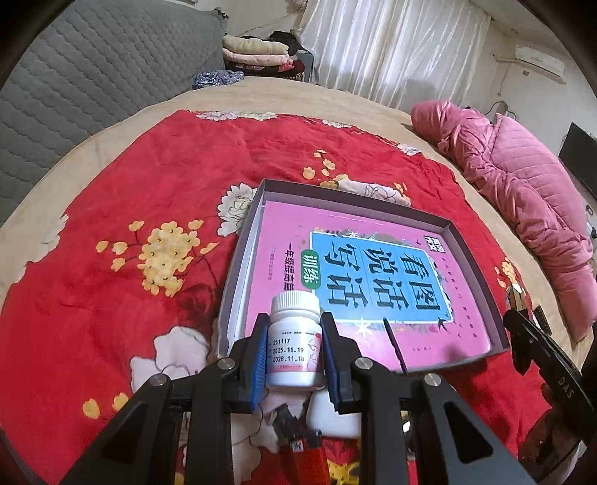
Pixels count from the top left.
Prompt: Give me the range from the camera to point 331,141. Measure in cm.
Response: Roughly 45.3cm.

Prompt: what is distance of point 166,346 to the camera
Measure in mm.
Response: Roughly 147mm.

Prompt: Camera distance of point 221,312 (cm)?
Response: Roughly 15.0cm.

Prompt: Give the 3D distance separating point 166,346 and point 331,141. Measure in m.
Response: Roughly 0.484m.

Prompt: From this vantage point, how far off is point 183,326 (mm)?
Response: Roughly 169mm.

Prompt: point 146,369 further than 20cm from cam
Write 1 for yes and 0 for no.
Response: 0

